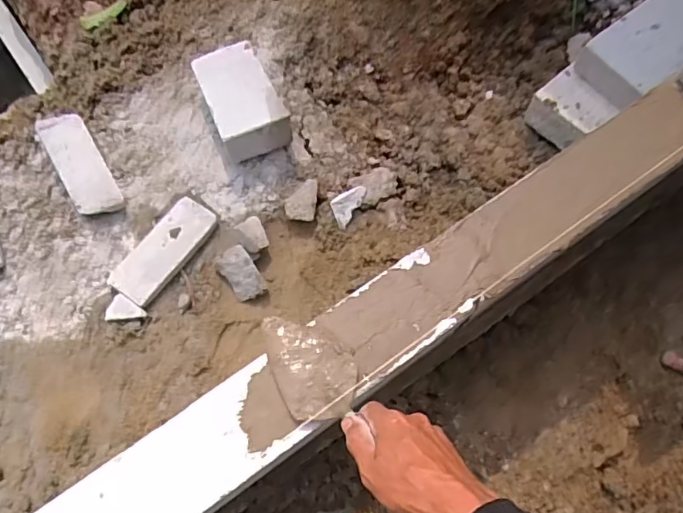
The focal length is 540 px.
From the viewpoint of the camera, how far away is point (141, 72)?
3.433 feet

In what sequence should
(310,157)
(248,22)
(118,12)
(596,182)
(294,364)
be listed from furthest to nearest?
(118,12)
(248,22)
(310,157)
(596,182)
(294,364)

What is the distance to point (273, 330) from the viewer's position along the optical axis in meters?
0.594

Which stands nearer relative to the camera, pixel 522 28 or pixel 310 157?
pixel 310 157

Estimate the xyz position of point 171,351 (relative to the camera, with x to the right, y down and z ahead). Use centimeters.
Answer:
(-25.8, 14.5, 81.6)

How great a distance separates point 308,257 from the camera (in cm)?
88.5

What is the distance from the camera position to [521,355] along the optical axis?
0.905m

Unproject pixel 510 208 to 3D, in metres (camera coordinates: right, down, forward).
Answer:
(0.201, -0.057, 0.640)

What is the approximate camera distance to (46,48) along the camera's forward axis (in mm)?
1347

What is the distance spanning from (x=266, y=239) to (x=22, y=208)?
396 millimetres

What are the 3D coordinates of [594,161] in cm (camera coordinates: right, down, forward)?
(30.7, -11.6, 65.3)

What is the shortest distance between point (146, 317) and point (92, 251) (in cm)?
14.7

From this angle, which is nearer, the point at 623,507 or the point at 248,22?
the point at 623,507

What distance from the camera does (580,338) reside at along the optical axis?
0.953 meters

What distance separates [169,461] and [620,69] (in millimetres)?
963

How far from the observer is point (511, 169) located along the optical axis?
1.100m

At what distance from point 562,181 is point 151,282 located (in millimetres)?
609

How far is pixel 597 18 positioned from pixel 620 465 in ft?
2.923

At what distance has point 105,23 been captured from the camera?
116.2cm

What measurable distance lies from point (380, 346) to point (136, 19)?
0.941 metres

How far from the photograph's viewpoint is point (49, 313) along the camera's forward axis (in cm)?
81.9

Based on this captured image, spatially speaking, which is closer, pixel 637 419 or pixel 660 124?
pixel 660 124

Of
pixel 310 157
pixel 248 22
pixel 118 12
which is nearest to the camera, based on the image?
pixel 310 157
